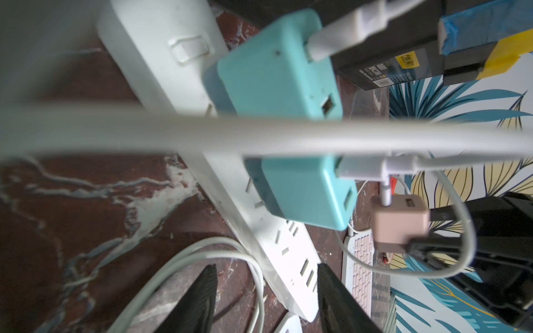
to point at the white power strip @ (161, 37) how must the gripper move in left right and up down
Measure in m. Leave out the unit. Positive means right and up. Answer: -0.039, 0.097
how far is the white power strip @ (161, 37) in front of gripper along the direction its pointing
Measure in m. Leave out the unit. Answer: 0.021
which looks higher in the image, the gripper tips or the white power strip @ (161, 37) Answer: the white power strip @ (161, 37)
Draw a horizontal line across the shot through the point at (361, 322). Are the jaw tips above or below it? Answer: above
